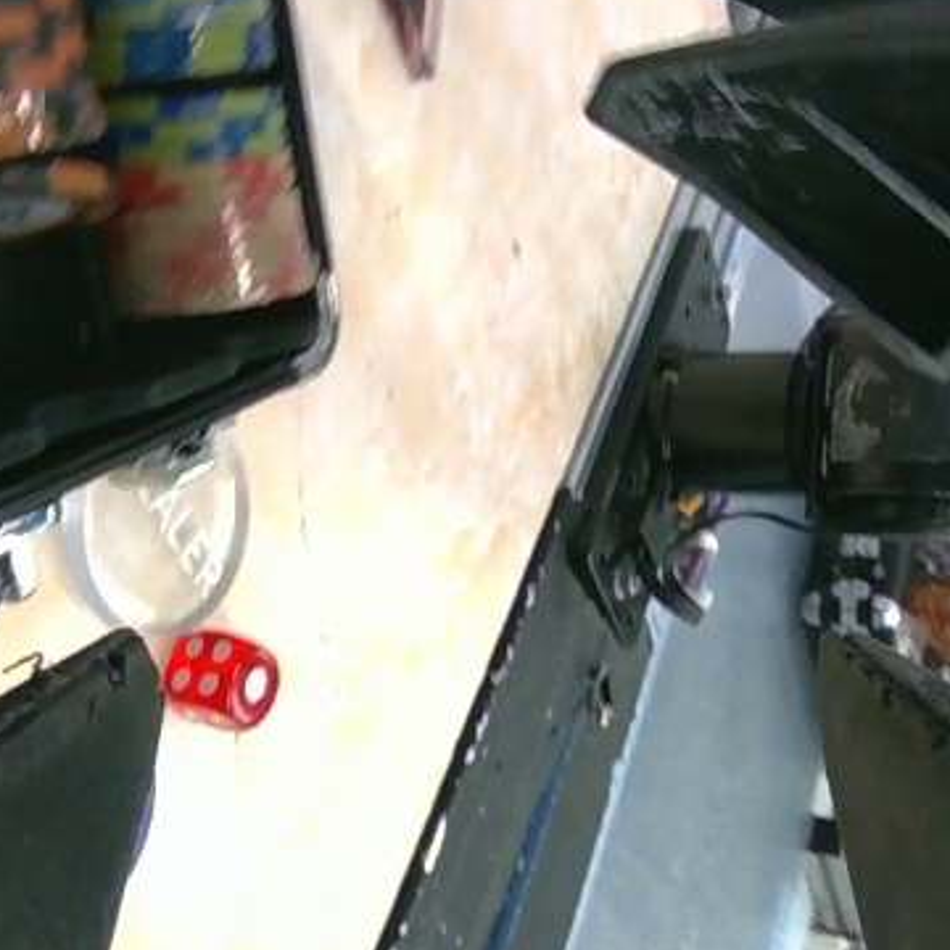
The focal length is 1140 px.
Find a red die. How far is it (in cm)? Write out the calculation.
Location: (222, 671)
Endpoints: (169, 656), (273, 700)
Size in the image = sqrt((273 - 169)**2 + (700 - 656)**2) = 113 px
Physical size ~ 2.4 cm
Distance from the camera = focal length * physical size / size in the image = 1140 * 2.4 / 113 = 24.2 cm
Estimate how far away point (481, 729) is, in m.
0.377
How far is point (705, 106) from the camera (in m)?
0.196
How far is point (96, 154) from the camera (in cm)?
17.2
